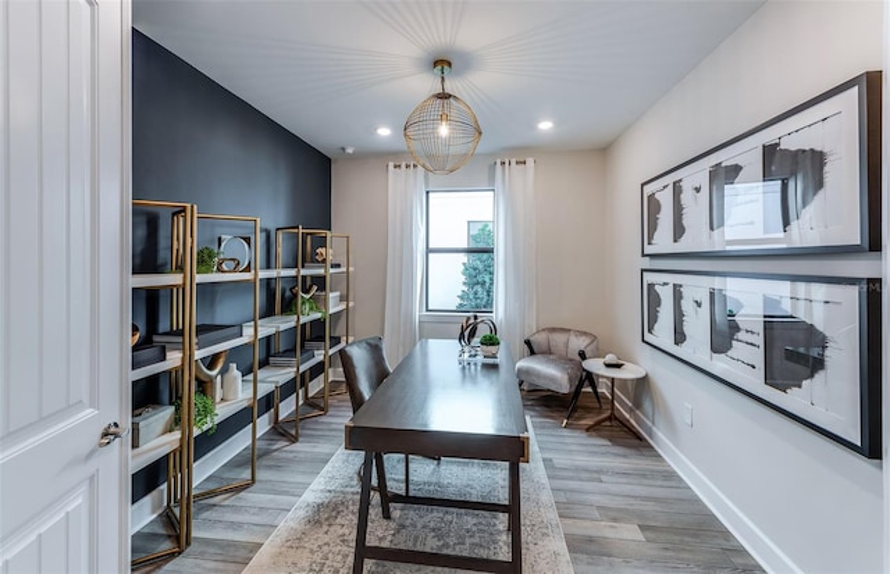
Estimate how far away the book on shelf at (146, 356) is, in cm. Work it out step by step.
Opposite edges: (131, 358), (166, 352)
True size ≈ 15.3 cm
Size in pixels = √((166 - 131)² + (358 - 352)²) = 36 px
Focal length ≈ 410 px
Distance = focal length × true size / size in pixels = 410 × 15.3 / 36 = 174.2 cm
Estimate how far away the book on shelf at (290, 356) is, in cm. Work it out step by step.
Opposite edges: (268, 359), (314, 357)
True size ≈ 37.2 cm
Size in pixels = √((314 - 268)² + (359 - 357)²) = 46 px
Distance = focal length × true size / size in pixels = 410 × 37.2 / 46 = 331.6 cm
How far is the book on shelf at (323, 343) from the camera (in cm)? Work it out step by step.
Opposite edges: (303, 342), (342, 342)
True size ≈ 35.4 cm
Size in pixels = 342 - 303 = 39 px
Distance = focal length × true size / size in pixels = 410 × 35.4 / 39 = 372.2 cm
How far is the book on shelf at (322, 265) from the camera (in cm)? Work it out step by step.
Opposite edges: (303, 265), (342, 265)
True size ≈ 35.7 cm
Size in pixels = 342 - 303 = 39 px
Distance = focal length × true size / size in pixels = 410 × 35.7 / 39 = 375.3 cm
